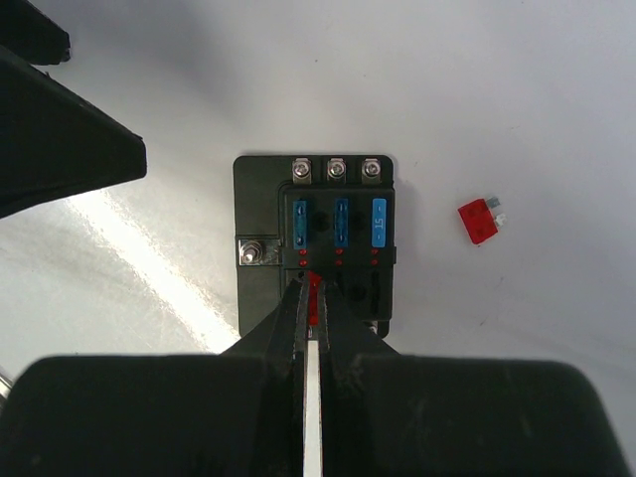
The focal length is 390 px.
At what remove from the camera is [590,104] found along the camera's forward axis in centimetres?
17.6

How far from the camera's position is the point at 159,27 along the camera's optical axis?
167 millimetres

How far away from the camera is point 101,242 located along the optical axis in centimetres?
18.0

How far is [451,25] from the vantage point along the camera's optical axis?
0.17 metres

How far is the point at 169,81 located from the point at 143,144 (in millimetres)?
71

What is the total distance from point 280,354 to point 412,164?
0.13 metres

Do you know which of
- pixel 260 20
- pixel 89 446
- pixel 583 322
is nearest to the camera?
pixel 89 446

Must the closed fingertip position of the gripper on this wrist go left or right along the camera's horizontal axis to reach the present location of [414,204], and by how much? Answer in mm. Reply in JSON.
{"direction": "right", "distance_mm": 49}

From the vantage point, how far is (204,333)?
0.19 meters

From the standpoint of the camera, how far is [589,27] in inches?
6.71

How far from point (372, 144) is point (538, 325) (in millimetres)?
121

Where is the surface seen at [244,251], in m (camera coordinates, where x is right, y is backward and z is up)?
(-0.034, -0.174, -0.005)

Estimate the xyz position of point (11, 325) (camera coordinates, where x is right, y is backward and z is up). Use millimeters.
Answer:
(-148, -184, -40)

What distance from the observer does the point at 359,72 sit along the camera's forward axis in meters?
0.17

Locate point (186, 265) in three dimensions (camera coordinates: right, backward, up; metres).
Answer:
(-0.063, -0.182, -0.012)

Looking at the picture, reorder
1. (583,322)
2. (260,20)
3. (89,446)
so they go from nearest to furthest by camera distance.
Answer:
(89,446) < (260,20) < (583,322)

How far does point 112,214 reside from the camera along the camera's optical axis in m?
0.18

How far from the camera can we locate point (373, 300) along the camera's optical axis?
0.538 ft

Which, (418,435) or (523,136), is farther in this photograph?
(523,136)

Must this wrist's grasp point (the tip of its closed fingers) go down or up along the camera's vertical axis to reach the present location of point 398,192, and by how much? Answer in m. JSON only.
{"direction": "up", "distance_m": 0.040}

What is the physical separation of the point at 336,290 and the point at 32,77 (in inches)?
3.73

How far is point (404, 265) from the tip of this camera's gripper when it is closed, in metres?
0.06

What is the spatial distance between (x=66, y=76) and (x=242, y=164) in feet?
0.28

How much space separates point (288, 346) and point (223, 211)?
0.11m

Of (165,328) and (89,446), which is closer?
(89,446)

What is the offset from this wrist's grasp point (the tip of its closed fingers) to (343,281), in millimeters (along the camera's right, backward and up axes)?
(15, -13, 1)

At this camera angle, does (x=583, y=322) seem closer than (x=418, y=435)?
No
